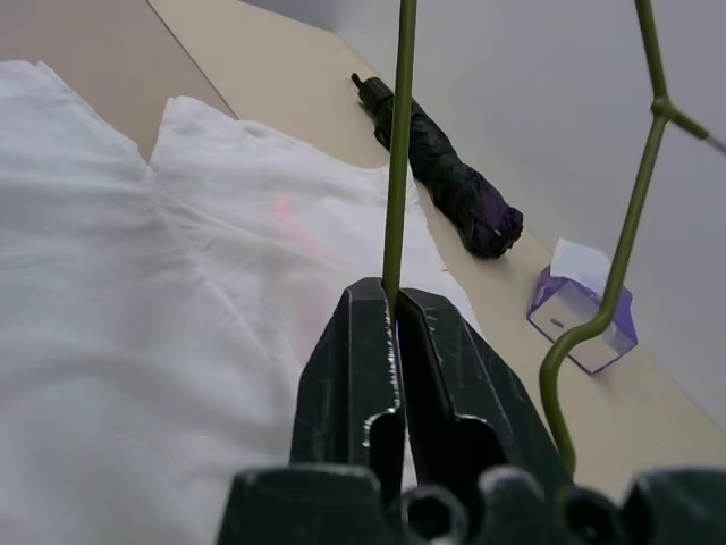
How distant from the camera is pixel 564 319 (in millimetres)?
444

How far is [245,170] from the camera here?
1.123 ft

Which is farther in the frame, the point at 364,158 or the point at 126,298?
the point at 364,158

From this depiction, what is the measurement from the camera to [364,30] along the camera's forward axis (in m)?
0.752

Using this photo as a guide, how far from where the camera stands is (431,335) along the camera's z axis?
0.234 ft

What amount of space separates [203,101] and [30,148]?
18.3cm

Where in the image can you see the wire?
(401, 149)

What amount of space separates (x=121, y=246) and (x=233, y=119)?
19.8cm

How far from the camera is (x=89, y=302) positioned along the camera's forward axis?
0.207 metres

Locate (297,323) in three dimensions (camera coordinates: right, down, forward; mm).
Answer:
(-35, 31, 263)

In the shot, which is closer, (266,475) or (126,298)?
(266,475)

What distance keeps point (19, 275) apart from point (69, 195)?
5.9 centimetres

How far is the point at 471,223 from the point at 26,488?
42.9cm

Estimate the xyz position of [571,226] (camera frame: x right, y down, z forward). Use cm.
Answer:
(28.1, -5.6, 59.4)

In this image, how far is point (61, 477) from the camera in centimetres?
15.7

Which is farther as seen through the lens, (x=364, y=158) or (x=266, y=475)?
(x=364, y=158)

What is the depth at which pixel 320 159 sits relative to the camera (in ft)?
1.447

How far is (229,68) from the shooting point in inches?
19.05
